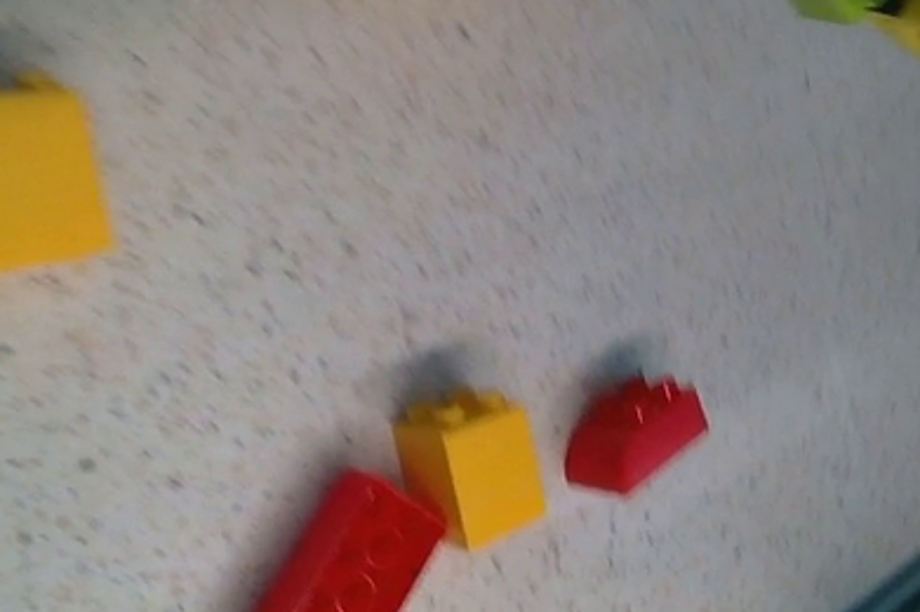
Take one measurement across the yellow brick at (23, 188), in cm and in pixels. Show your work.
Physical size ≈ 3.9 cm
Edges: (4, 90), (38, 264)
Size in the image = √((38 - 4)² + (264 - 90)²) = 177 px
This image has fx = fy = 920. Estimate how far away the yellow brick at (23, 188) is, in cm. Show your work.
Depth = focal length × physical size / size in the image = 920 × 3.9 / 177 = 20.3 cm
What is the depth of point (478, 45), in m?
0.316
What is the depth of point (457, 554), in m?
0.311
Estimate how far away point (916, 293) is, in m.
0.478
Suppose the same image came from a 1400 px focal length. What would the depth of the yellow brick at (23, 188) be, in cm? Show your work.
Depth = focal length × physical size / size in the image = 1400 × 3.9 / 177 = 30.8 cm
